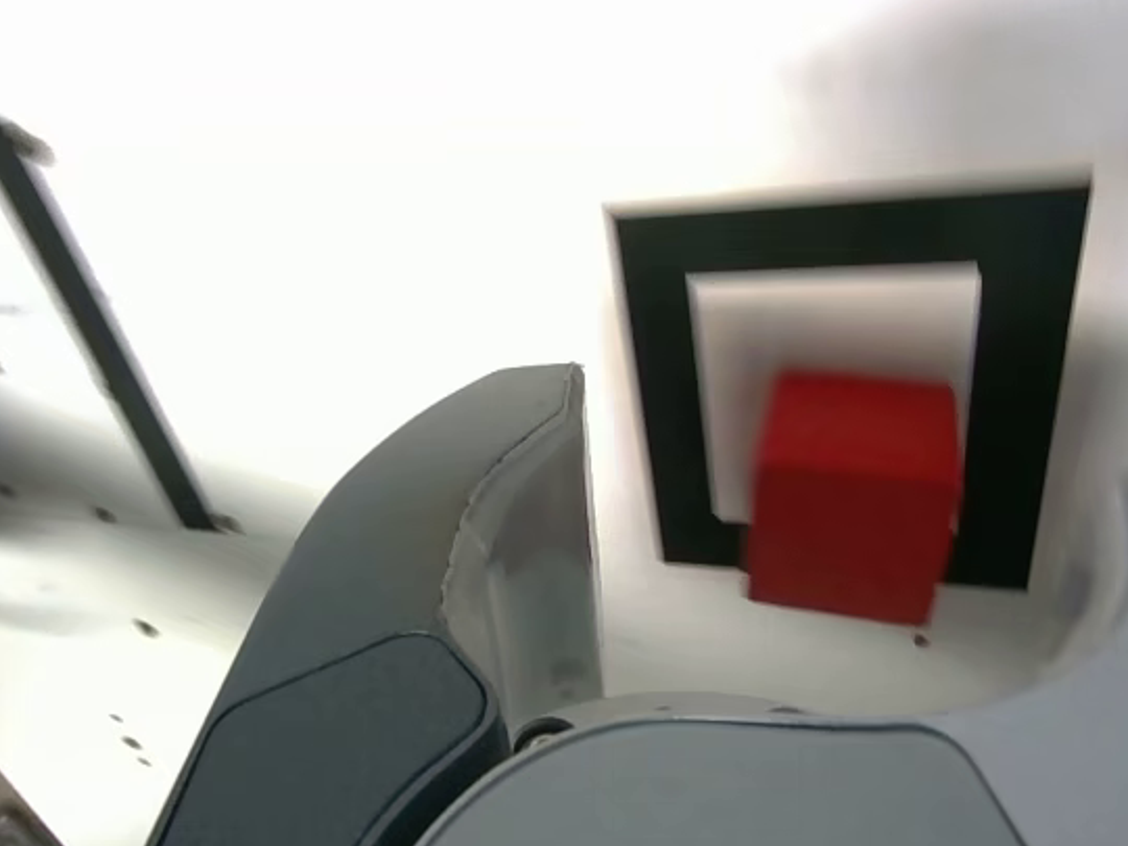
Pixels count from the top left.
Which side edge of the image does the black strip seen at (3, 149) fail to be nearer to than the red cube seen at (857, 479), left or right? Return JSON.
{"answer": "right"}
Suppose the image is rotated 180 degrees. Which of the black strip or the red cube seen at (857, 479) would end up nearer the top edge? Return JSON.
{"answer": "the red cube"}
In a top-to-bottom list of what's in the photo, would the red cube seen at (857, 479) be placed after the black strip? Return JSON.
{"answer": "yes"}
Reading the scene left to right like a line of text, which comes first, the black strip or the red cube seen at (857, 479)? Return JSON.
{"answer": "the black strip"}
